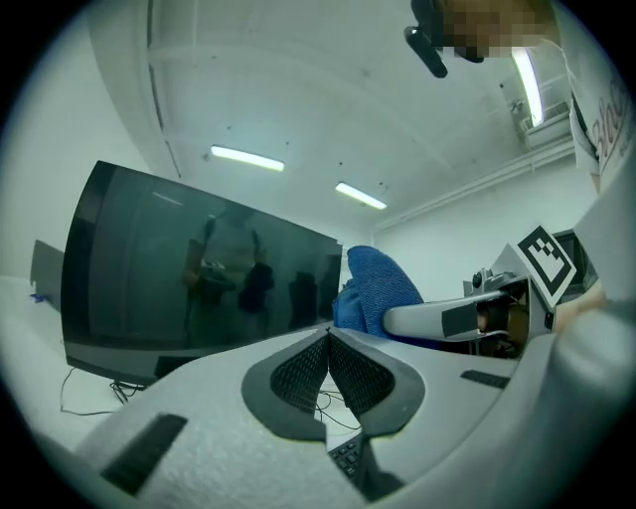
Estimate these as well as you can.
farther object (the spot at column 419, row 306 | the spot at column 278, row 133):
The spot at column 278, row 133.
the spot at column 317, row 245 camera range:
0.4m.
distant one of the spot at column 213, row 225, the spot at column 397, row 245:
The spot at column 397, row 245.
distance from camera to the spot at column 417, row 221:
3.1m.
